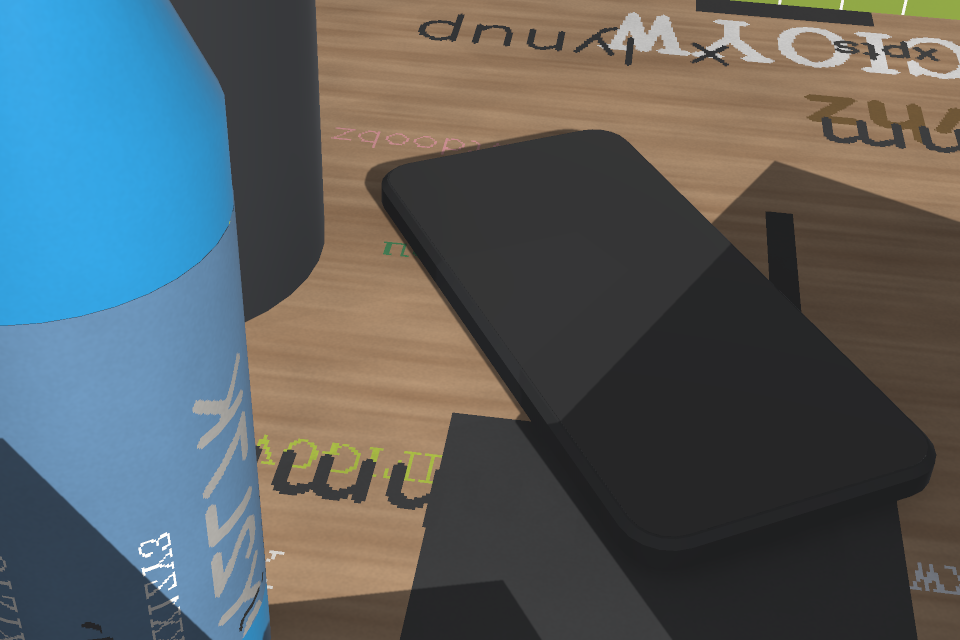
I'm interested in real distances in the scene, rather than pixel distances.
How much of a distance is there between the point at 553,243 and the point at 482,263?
0.02m

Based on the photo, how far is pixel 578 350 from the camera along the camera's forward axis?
301 millimetres

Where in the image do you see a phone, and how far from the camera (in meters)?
[652,349], 0.302 meters

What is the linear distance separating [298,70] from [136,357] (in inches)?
5.37

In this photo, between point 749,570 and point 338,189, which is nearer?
point 749,570

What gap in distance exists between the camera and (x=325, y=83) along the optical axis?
414mm

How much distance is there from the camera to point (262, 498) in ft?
0.90

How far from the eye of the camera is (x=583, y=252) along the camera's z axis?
33.1 cm

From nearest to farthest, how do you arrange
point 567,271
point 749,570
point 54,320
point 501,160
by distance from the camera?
point 54,320, point 749,570, point 567,271, point 501,160

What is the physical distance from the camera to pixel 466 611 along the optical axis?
0.825 ft

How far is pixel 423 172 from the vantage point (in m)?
0.36

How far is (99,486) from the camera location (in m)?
0.19

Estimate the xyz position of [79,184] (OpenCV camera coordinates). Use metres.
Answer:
(-0.047, -0.016, 0.162)

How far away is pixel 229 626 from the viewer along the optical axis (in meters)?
0.22

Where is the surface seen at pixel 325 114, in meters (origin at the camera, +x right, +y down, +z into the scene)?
(-0.045, -0.059, 0.399)

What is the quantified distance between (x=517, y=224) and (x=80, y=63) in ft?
0.62

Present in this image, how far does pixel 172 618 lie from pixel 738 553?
11.2cm

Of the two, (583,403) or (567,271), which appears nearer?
(583,403)
